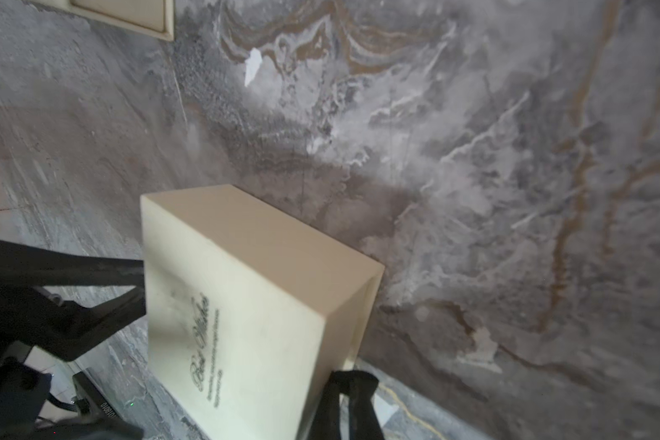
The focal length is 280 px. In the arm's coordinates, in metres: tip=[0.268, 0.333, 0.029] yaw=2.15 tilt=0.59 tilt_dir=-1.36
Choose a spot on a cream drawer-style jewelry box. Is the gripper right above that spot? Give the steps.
Cream drawer-style jewelry box: at (260, 292)
Spot straight below the gripper: (369, 371)
Offset right in the picture ≈ -0.015 m
Offset up in the picture ≈ 0.041 m
Picture right, in the arm's axes = (cos(yaw), sin(yaw)) = (cos(2.15), sin(2.15)) = (-0.547, 0.837)
Picture up, in the arm's axes = (-sin(yaw), cos(yaw)) = (-0.837, -0.547)
Move = offset right × picture right + offset up × picture up = -0.015 × (-0.547, 0.837) + 0.041 × (-0.837, -0.547) = (-0.026, -0.035) m
Target = tip + move = (0.268, 0.333) + (-0.026, -0.035) = (0.242, 0.298) m
Length of the move = √((-0.026)² + (-0.035)²) = 0.044 m
Lined up (within 0.02 m)? 0.044 ≥ 0.02, so no
